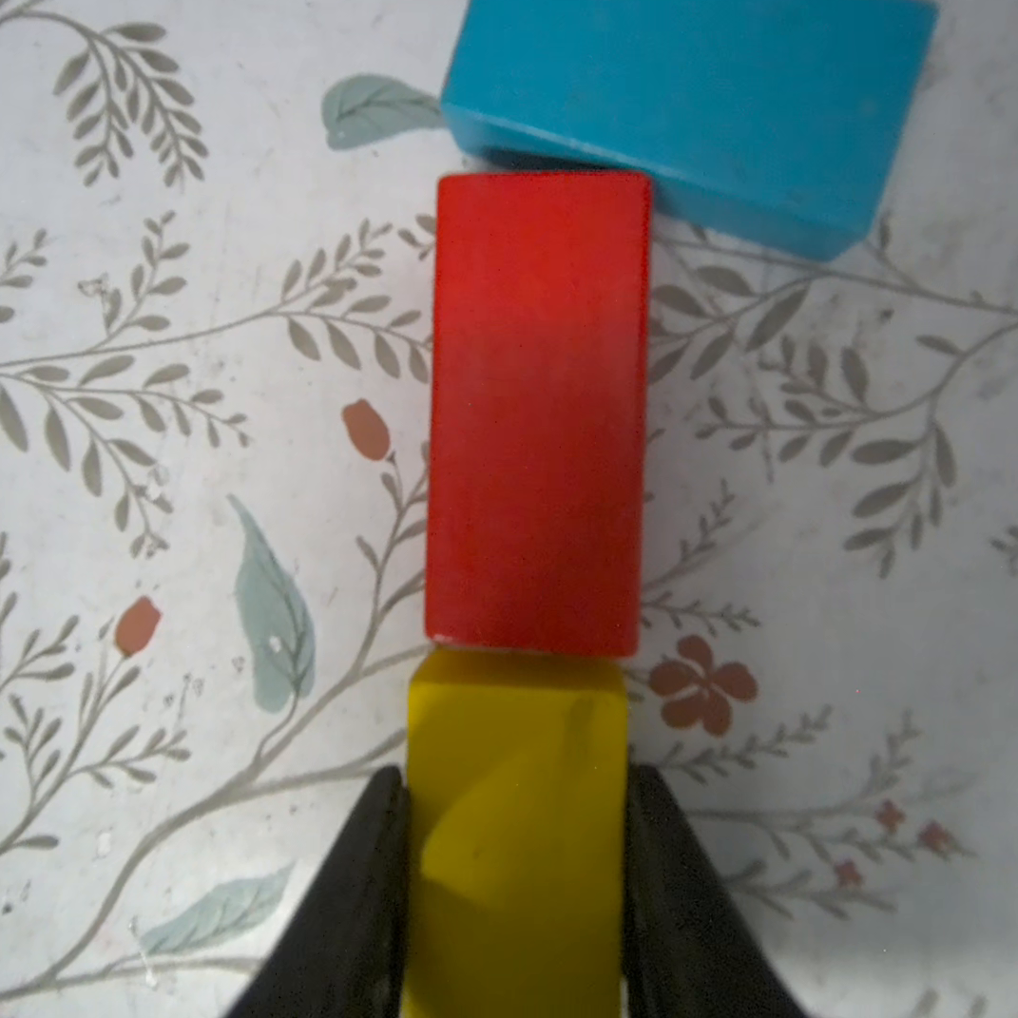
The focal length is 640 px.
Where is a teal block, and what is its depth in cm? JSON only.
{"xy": [682, 67], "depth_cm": 8.5}
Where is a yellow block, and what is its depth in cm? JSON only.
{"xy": [517, 740], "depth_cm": 8.2}
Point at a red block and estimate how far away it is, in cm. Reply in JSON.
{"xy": [537, 411], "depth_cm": 8.7}
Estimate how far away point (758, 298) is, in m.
0.097
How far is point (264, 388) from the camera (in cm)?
10.6
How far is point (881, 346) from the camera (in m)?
0.095
